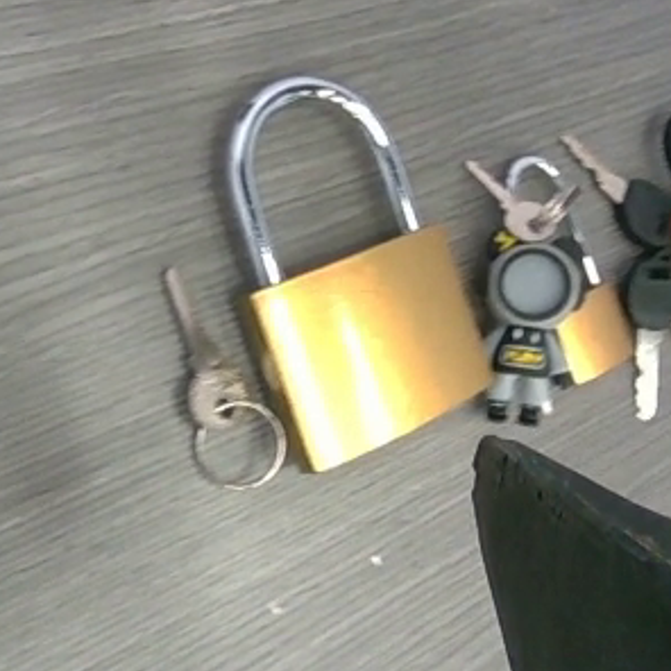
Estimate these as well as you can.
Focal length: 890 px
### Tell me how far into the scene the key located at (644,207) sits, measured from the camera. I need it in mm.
304 millimeters from the camera.

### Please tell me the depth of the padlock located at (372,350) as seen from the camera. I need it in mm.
234 millimeters from the camera.

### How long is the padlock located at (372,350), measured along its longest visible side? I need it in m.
Looks like 0.098 meters.

